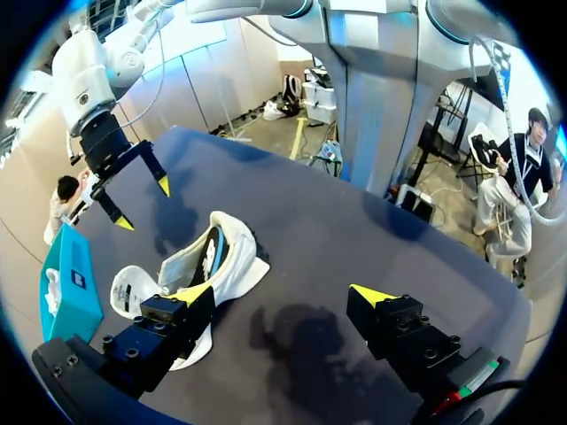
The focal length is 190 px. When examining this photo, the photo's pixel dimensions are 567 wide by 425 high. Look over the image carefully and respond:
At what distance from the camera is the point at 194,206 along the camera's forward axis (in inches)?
16.30

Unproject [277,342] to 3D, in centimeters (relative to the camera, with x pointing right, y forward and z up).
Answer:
(-0.7, 23.2, -18.5)

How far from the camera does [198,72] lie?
1.432 m

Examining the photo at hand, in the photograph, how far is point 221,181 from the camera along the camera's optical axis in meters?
0.449

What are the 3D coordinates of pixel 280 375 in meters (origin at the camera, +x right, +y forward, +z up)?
(-0.003, 0.199, -0.231)

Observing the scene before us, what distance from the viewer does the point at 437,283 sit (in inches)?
9.16

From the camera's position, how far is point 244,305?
0.272 m

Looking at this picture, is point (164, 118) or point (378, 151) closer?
point (378, 151)

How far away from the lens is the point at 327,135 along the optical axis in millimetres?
1855

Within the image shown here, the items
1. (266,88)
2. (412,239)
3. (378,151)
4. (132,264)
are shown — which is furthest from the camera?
(266,88)

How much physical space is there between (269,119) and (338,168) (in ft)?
5.310

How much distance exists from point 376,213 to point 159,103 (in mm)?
2119

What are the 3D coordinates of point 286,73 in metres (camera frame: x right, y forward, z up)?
(0.070, 2.303, 2.253)

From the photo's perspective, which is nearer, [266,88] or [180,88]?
[180,88]

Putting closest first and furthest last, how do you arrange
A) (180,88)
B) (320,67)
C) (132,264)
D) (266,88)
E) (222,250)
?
(222,250) → (132,264) → (180,88) → (320,67) → (266,88)

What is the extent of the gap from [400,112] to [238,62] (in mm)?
2267

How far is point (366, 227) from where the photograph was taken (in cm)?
32.2

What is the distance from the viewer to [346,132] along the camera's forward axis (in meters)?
0.649

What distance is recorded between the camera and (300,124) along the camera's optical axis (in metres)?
2.075

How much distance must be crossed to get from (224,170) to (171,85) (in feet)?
5.852

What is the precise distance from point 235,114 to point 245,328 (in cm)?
256.5

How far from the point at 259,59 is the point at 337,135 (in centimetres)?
191.1

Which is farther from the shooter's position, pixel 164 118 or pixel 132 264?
pixel 164 118
